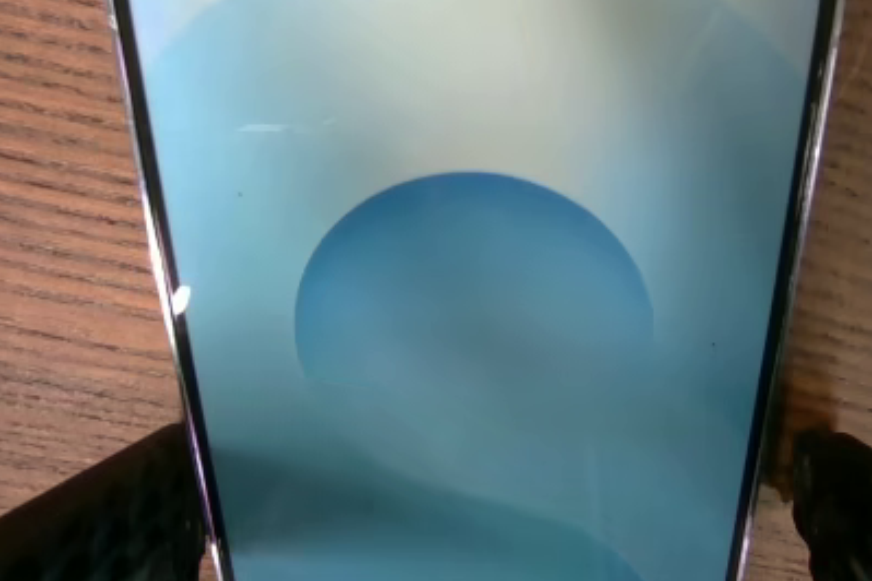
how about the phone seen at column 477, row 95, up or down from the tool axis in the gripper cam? up
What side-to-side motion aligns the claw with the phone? left: 0.3 cm
